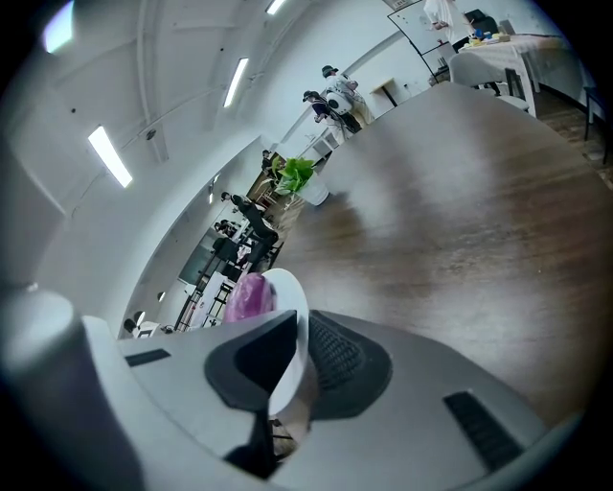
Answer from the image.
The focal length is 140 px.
Estimate the camera's range to the spot at pixel (258, 176).
Options: 0.49 m | 2.31 m | 5.02 m | 1.06 m
Answer: 5.02 m
Along the viewing direction, how far away is the spot at pixel (323, 302)?
Options: 0.14 m | 0.26 m
Answer: 0.26 m
what depth is the spot at pixel (228, 187) at
Options: 10.27 m | 4.72 m | 6.96 m | 3.20 m
Answer: 4.72 m
